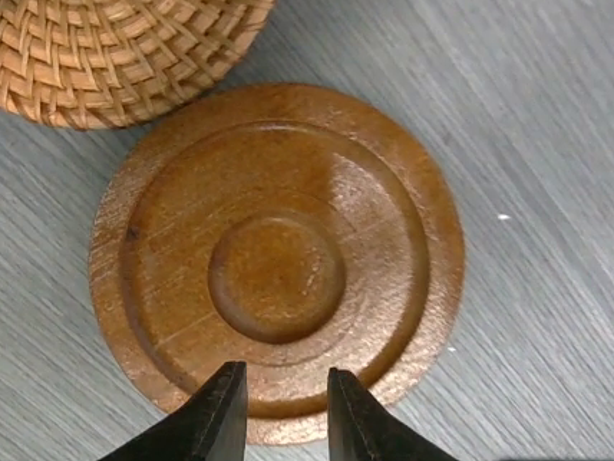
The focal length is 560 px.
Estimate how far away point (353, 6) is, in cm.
15.1
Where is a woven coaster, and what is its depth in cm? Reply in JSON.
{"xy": [65, 45], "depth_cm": 14.3}
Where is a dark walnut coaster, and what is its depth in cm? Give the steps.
Location: (279, 231)
Opposite edges: (105, 197), (451, 326)
Size in pixels = √((451 - 105)² + (326 - 197)²) = 369 px
Real size ≈ 10.9 cm
Depth = focal length · real size / size in pixels = 560 · 10.9 / 369 = 16.5 cm
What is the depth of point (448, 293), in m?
0.170
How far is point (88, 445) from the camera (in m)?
0.188
